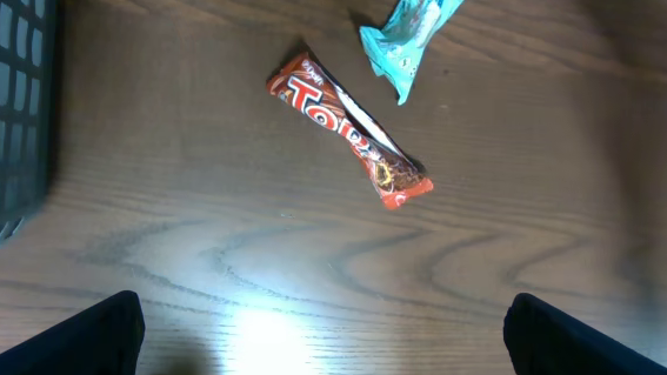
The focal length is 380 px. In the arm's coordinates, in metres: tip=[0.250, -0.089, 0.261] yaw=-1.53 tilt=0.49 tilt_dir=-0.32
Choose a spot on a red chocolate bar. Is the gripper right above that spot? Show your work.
Red chocolate bar: at (301, 85)
Where the gripper would land: (267, 214)
Offset right in the picture: about 0.026 m
Offset up in the picture: about 0.114 m
Picture right, in the arm's axes = (cos(yaw), sin(yaw)) = (cos(-1.53), sin(-1.53)) = (0.041, -0.999)
Picture up, in the arm's axes = (-sin(yaw), cos(yaw)) = (0.999, 0.041)
Move = offset right * picture right + offset up * picture up = 0.026 * (0.041, -0.999) + 0.114 * (0.999, 0.041) = (0.115, -0.021) m
Goal = tip + move = (0.250, -0.089) + (0.115, -0.021) = (0.365, -0.110) m
Length of the move = sqrt(0.115^2 + (-0.021)^2) = 0.117 m
Lined up (within 0.02 m)? 0.117 >= 0.02, so no
